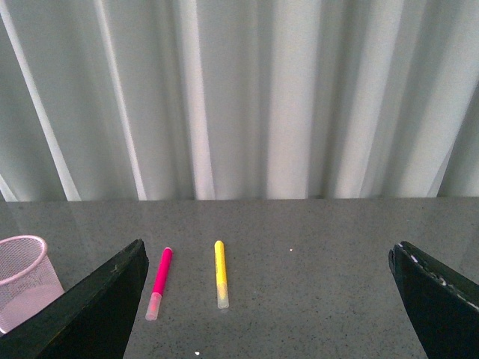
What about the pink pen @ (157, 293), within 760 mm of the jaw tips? Yes
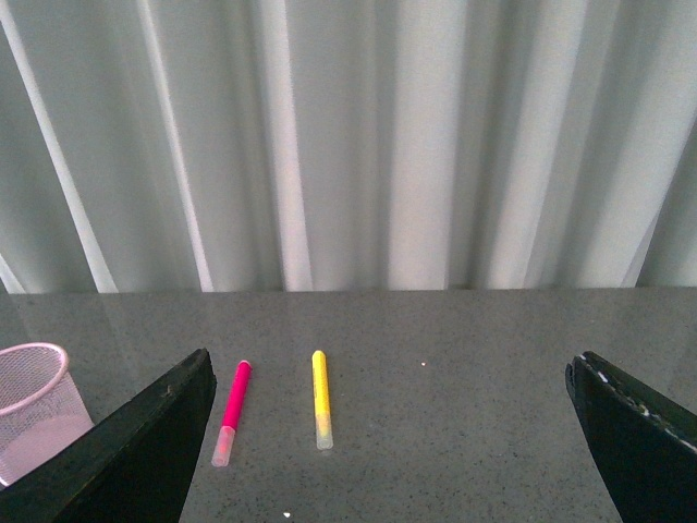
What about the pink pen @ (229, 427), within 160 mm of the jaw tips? No
